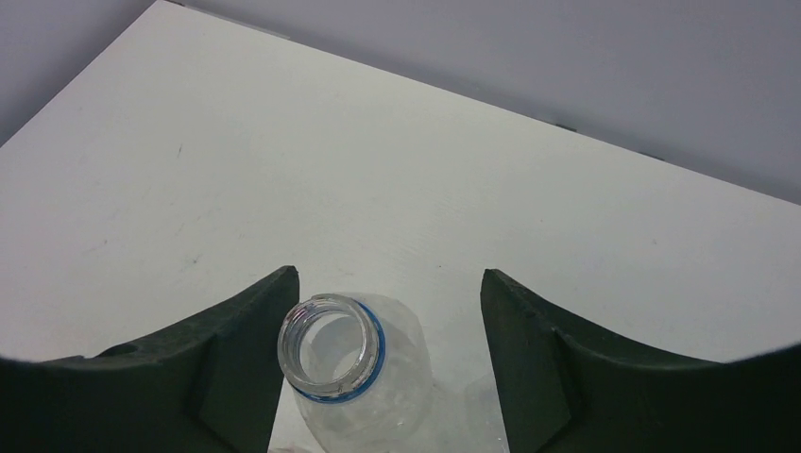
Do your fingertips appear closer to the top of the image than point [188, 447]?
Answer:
yes
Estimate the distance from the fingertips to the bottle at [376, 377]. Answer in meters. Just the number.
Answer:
0.042
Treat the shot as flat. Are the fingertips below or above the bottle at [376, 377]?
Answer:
above
